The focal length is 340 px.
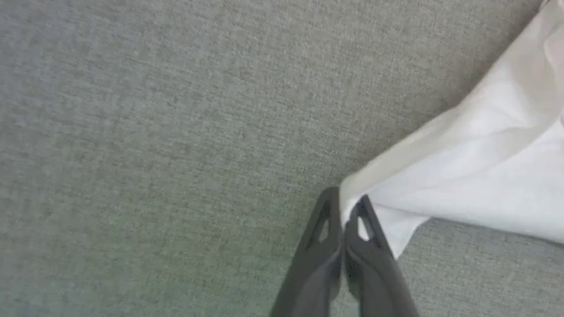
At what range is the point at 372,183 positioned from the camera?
0.376 feet

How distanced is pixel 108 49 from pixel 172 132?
0.107 ft

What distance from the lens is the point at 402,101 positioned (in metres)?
0.128

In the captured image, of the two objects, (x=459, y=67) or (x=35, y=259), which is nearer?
(x=35, y=259)

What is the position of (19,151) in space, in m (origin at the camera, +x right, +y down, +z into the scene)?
(-0.079, -0.002, 0.112)

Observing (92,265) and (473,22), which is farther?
(473,22)

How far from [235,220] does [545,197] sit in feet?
0.412

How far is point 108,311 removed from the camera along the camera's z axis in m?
0.112

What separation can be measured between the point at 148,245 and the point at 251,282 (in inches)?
1.37

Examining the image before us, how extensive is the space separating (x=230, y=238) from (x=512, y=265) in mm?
115

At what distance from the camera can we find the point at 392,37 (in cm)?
13.0

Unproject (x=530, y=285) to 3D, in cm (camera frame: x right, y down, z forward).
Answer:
(10.6, 5.4, 13.0)

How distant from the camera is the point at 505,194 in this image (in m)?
0.126

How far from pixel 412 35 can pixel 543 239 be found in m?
0.104

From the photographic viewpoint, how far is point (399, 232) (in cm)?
12.4

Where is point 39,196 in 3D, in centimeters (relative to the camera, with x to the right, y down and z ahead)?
(-7.3, 1.2, 11.2)

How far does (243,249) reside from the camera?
0.118 m

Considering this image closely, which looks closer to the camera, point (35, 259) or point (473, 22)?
point (35, 259)

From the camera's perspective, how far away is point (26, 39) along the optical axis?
115 mm

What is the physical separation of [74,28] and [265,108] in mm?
64

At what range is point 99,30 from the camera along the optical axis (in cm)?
11.8
